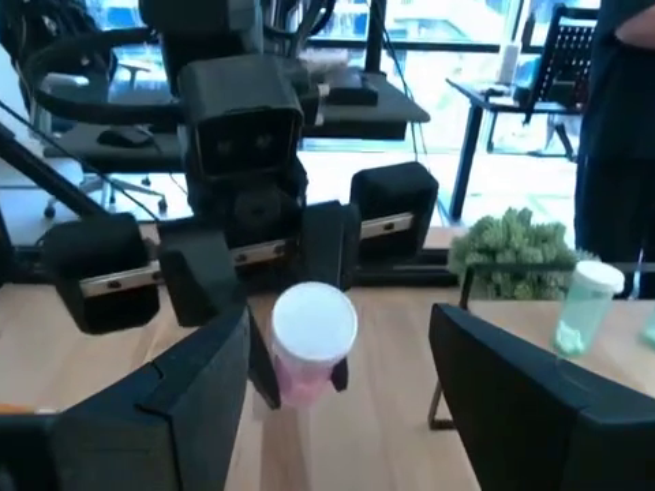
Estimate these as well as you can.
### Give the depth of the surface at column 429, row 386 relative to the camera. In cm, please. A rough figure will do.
46 cm.

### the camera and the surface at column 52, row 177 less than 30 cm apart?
no

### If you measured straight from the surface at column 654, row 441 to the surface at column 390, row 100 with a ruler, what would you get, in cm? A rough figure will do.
They're about 100 cm apart.

